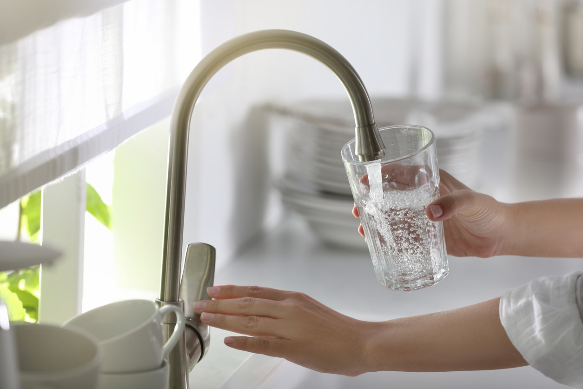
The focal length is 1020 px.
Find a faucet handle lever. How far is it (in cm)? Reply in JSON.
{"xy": [195, 293], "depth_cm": 95.9}
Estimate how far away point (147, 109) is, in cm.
103.7
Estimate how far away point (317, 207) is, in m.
1.38
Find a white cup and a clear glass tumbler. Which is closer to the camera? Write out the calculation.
White cup: at (130, 333), depth ≈ 77.8 cm
Clear glass tumbler: at (400, 207), depth ≈ 90.0 cm
Comparison: 77.8 < 90.0
Closer to the camera: white cup
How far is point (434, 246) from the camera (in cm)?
93.3
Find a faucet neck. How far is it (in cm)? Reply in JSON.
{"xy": [188, 106], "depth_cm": 85.0}
